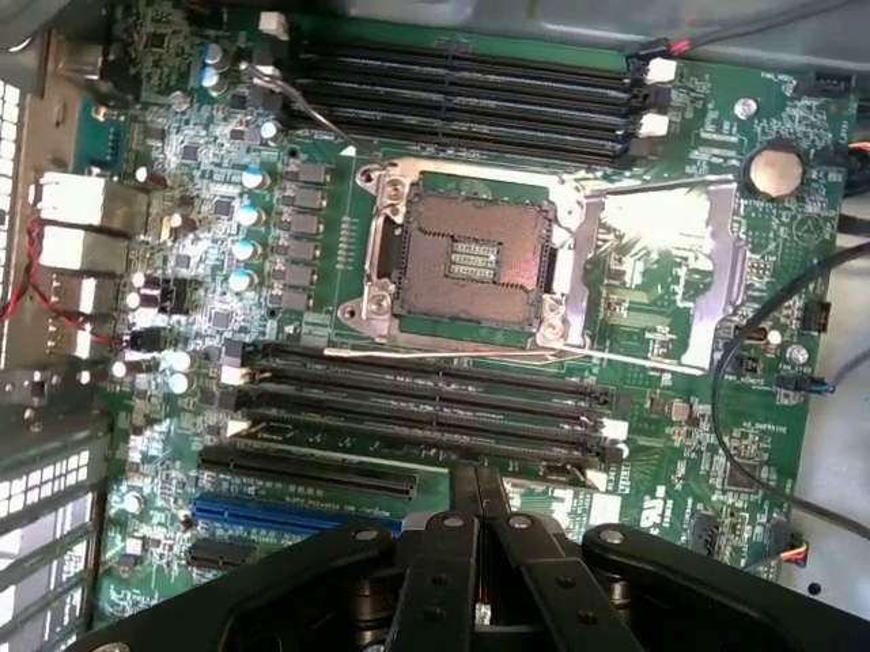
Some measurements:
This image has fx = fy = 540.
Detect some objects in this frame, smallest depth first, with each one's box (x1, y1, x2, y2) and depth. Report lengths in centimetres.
1. red wire: [1, 212, 113, 344]; 19.4 cm
2. black cable: [829, 348, 870, 390]; 21.0 cm
3. black memory slot: [247, 410, 621, 469]; 21.0 cm
4. black memory slot: [302, 35, 644, 90]; 21.4 cm
5. black cable: [837, 213, 870, 238]; 21.4 cm
6. black memory slot: [245, 341, 614, 410]; 21.4 cm
7. black expansion slot: [290, 34, 666, 164]; 21.5 cm
8. black memory slot: [198, 446, 417, 500]; 21.6 cm
9. blue expansion slot: [192, 493, 401, 535]; 21.7 cm
10. black memory slot: [253, 365, 602, 429]; 21.7 cm
11. green motherboard: [75, 0, 856, 628]; 21.9 cm
12. black memory slot: [239, 388, 595, 446]; 21.9 cm
13. black expansion slot: [185, 538, 257, 570]; 22.0 cm

